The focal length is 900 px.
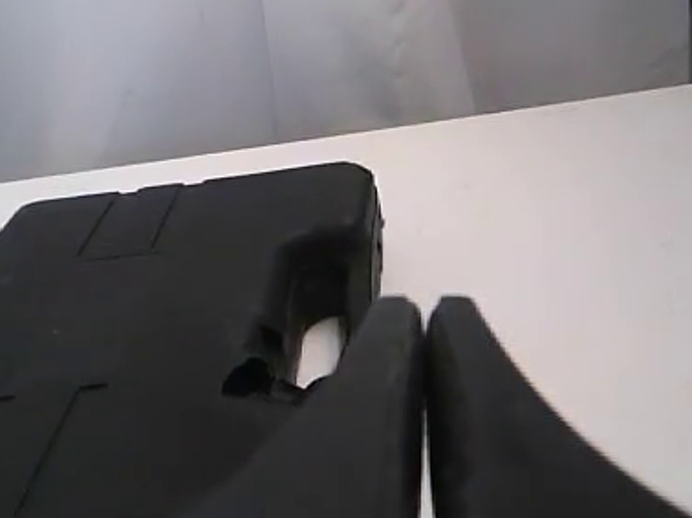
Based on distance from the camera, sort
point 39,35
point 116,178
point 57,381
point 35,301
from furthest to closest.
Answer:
point 39,35 > point 116,178 > point 35,301 > point 57,381

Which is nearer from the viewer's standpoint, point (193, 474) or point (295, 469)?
point (295, 469)

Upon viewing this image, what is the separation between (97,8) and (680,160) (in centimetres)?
52.5

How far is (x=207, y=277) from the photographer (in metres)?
0.45

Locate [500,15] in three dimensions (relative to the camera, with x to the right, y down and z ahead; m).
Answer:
(0.147, -0.231, 0.834)

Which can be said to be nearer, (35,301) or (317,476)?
(317,476)

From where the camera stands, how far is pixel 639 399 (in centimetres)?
40.5

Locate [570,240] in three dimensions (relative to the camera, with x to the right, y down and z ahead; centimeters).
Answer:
(13.1, -1.0, 52.4)

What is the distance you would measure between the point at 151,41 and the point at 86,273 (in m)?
0.41

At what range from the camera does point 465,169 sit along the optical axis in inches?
24.62

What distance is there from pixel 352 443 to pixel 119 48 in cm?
80.2

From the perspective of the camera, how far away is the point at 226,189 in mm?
532

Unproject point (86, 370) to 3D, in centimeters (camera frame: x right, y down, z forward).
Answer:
(-10.8, 4.6, 39.8)

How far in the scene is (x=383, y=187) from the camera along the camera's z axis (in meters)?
0.62

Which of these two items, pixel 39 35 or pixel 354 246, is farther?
pixel 39 35

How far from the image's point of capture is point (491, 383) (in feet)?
0.30

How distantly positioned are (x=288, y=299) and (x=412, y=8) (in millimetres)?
428

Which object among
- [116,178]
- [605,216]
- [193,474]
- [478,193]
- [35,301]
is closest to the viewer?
[193,474]

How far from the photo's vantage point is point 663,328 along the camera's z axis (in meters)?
0.44

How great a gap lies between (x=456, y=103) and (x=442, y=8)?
94mm

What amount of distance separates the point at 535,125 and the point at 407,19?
192 millimetres

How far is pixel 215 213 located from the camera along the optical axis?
0.51 metres

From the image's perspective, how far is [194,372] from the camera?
0.38 m
